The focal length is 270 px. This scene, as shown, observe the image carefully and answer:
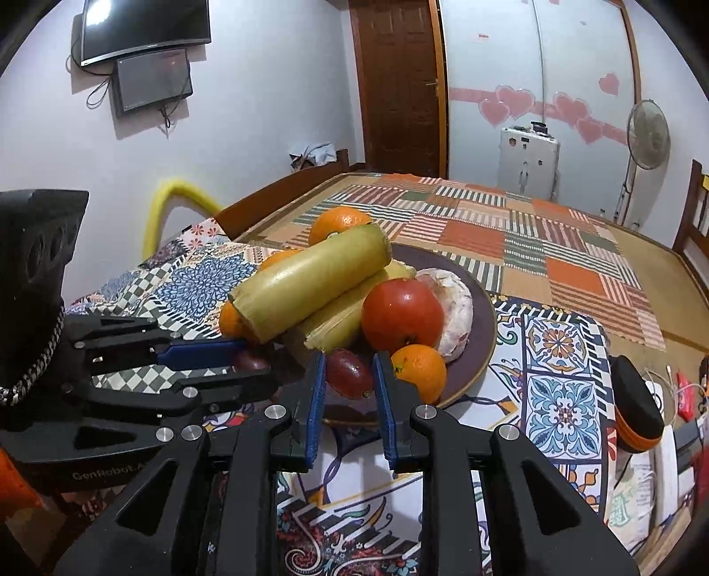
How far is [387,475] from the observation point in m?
0.13

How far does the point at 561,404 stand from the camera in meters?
0.14

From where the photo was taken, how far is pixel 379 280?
194 millimetres

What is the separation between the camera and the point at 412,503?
0.11 m

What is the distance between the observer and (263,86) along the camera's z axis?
1.36 metres

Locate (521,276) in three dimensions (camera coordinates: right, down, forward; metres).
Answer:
(0.408, -0.042, 0.547)

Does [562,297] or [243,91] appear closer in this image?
[562,297]

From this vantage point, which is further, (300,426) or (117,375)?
(117,375)

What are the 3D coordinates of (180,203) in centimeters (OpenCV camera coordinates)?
(-84.5, -46.4, 115.8)

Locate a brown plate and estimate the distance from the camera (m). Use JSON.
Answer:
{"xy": [481, 337], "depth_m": 0.168}

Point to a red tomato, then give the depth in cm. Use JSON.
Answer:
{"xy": [402, 315], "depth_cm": 14.6}

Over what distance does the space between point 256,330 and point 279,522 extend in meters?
0.11

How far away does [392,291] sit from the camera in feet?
0.51

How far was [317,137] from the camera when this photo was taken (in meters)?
2.03

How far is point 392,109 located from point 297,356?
276.9 cm

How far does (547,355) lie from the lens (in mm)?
171

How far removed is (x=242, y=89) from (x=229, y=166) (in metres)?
0.52

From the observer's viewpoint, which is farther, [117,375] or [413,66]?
[413,66]
